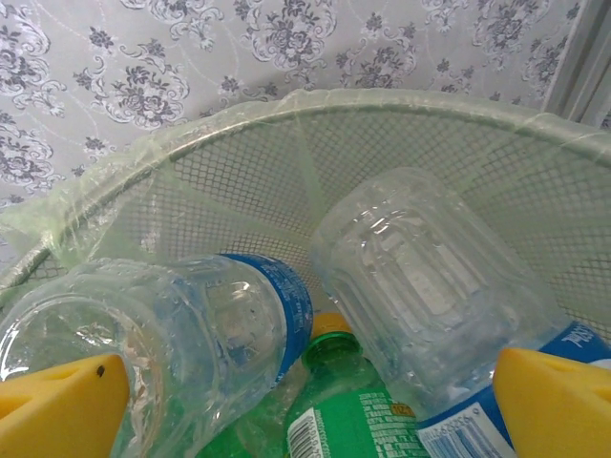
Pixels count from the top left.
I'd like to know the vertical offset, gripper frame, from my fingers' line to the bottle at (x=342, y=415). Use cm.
Looks like 4.6 centimetres down.

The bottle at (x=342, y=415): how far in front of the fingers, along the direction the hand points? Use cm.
Close to 2.3 centimetres.

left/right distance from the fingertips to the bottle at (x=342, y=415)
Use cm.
1.2 centimetres right to line up with the bottle at (x=342, y=415).

